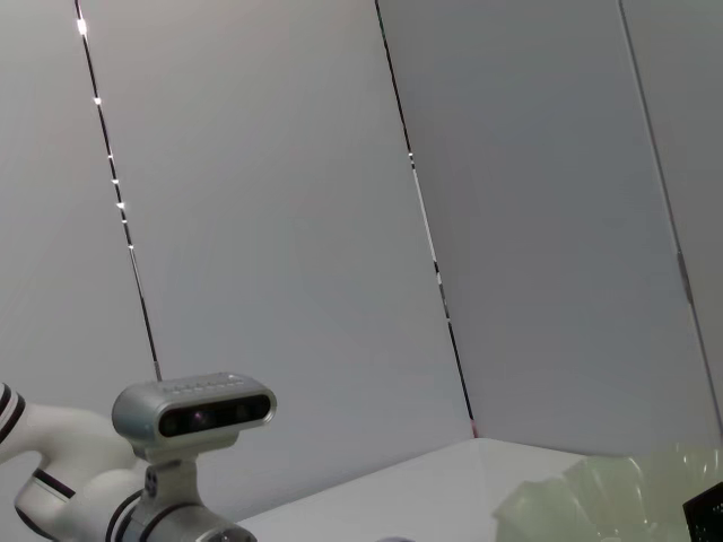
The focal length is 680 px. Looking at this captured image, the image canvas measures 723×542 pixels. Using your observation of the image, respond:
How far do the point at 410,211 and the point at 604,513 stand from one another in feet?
1.77

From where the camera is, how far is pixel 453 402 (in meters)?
1.00

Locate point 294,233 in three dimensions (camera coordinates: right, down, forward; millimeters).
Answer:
(-102, -54, 932)

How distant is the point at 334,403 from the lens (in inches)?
36.92

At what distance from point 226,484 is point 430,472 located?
0.26 m

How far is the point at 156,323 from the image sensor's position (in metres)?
0.86

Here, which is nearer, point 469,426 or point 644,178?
point 644,178

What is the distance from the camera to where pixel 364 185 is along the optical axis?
0.97 metres

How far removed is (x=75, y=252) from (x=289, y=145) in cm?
30.7

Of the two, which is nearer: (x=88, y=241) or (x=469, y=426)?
(x=88, y=241)

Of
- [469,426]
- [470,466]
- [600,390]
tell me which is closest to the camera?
[600,390]

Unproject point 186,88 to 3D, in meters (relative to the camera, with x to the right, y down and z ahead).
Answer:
(-0.236, -0.239, 0.893)

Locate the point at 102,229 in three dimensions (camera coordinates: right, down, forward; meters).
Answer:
(-0.326, -0.053, 0.844)

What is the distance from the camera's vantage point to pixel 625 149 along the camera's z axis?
0.67m

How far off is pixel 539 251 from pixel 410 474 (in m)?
0.34

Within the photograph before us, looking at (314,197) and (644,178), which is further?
(314,197)

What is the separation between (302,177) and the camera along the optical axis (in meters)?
0.94

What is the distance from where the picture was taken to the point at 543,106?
748 mm

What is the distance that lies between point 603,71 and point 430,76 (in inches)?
11.58

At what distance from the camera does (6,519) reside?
2.557 ft

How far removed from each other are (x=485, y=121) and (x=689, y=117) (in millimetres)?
278

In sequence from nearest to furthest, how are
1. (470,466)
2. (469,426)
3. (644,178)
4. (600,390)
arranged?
(644,178), (600,390), (470,466), (469,426)

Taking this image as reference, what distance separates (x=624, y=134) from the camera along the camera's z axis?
2.179ft
